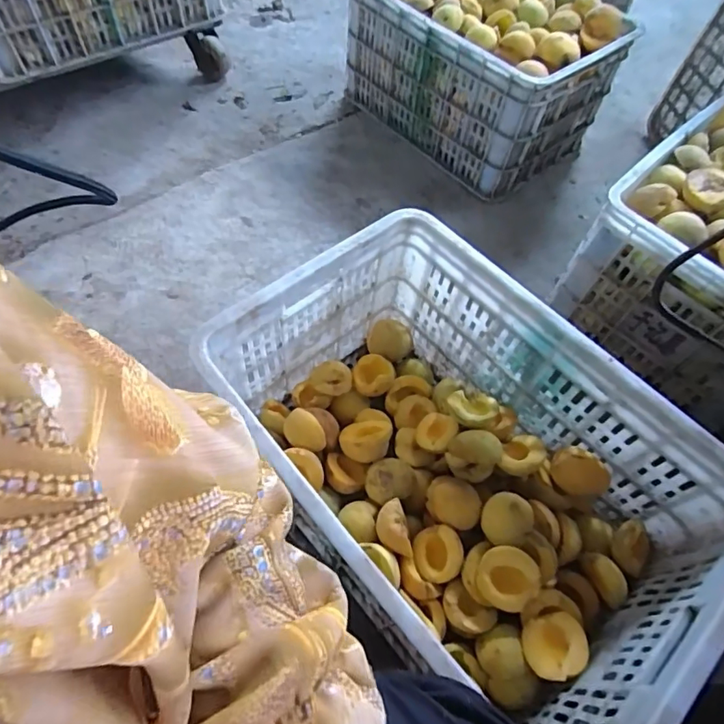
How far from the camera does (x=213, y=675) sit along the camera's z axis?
181 mm

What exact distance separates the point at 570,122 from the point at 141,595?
122.3 centimetres

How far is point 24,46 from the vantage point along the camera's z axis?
93.4 cm

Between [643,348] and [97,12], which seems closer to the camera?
[643,348]

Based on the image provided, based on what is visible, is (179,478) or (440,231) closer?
(179,478)

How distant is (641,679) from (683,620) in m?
0.074

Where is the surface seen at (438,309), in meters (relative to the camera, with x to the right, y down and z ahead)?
(0.110, -0.079, 0.748)

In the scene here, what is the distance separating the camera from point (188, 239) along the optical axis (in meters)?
0.985

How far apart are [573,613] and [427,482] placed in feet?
0.720

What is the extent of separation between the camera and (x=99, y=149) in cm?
115.2

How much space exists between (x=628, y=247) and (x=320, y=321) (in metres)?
0.461

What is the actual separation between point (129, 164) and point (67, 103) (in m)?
0.334

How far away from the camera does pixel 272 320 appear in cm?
61.2

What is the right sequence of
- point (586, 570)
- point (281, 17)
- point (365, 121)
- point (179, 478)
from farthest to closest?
1. point (281, 17)
2. point (365, 121)
3. point (586, 570)
4. point (179, 478)

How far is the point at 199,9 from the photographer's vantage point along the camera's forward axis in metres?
1.096

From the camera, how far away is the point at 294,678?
18.4 centimetres

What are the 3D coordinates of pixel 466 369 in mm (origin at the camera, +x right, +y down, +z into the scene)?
(156, 9, 774)

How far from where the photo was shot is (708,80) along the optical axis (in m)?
1.122

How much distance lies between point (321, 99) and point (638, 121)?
81.9cm

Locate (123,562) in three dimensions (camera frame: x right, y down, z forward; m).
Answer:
(-0.053, 0.044, 0.113)

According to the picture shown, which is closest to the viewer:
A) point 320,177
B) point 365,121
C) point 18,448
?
point 18,448

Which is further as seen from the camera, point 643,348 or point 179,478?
point 643,348

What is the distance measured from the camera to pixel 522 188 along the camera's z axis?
1147 millimetres
